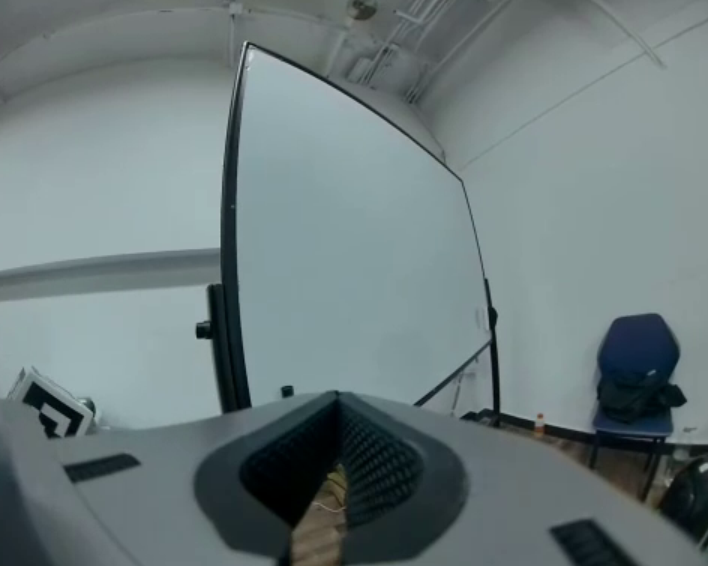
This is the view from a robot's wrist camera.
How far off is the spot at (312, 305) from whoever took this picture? 15.0in
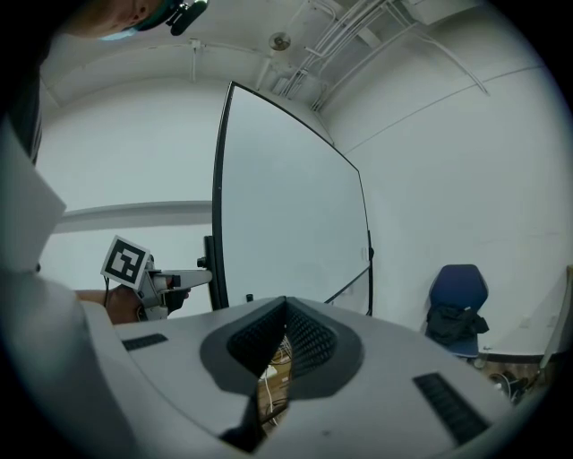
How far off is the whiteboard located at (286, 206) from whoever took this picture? 18.2in
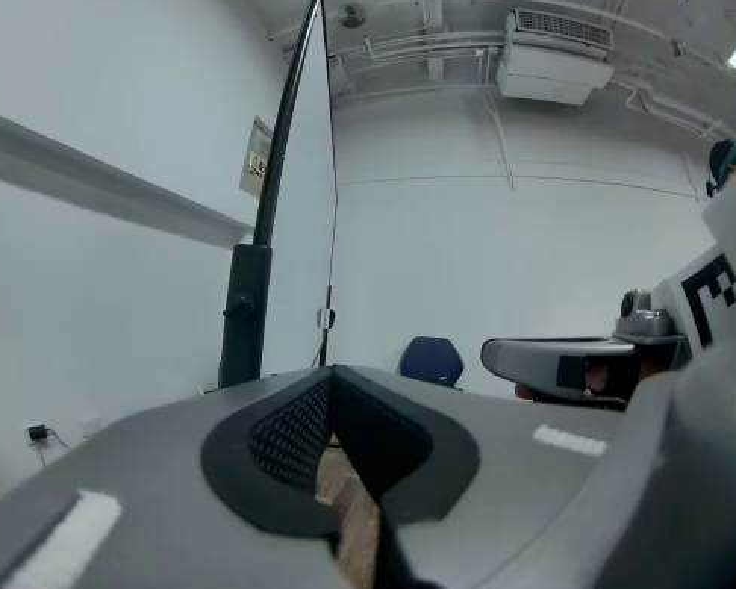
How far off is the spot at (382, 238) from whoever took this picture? 77.7in
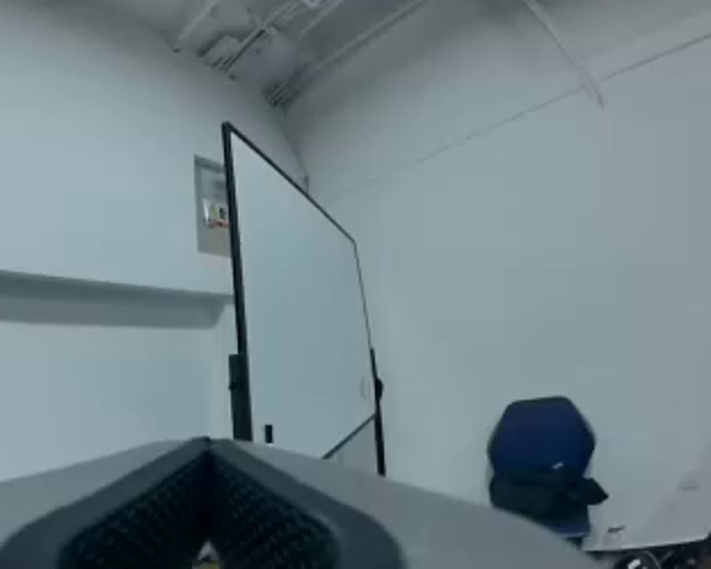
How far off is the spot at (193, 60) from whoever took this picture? 70.5in
